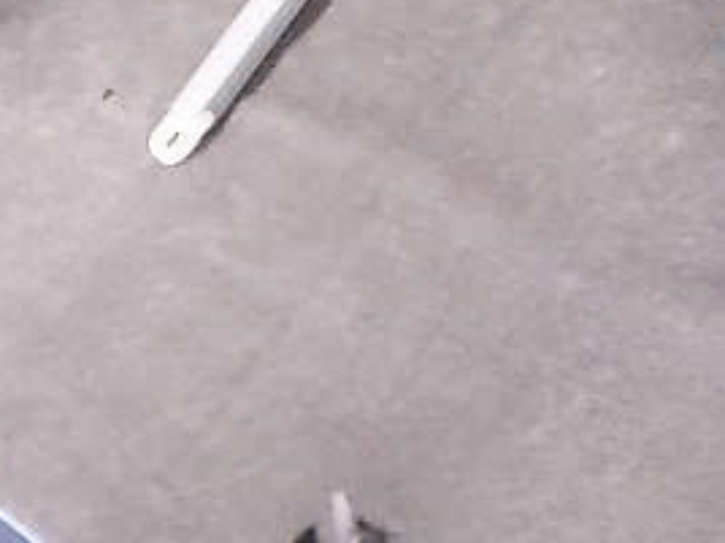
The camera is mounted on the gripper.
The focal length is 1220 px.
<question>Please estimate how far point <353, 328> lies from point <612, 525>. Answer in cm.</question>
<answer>10.9 centimetres</answer>
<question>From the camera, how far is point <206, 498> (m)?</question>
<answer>0.389 metres</answer>
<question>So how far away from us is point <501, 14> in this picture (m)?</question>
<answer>0.445 metres</answer>
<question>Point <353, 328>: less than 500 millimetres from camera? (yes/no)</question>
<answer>yes</answer>
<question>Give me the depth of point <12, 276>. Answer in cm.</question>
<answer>46.4 centimetres</answer>
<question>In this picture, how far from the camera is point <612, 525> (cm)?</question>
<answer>34.0 centimetres</answer>
